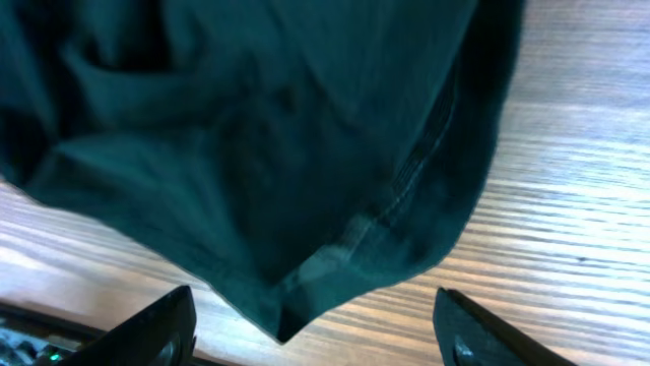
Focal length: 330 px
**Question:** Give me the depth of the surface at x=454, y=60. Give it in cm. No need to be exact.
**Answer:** 12 cm

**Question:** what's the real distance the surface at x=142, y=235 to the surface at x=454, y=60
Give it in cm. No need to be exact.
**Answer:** 22 cm

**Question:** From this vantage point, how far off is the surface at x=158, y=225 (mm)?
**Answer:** 221 mm

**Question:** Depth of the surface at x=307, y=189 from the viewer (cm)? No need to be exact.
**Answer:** 17 cm

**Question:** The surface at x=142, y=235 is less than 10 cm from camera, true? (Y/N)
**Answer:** N

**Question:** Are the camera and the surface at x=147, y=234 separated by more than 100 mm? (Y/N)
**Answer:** Y

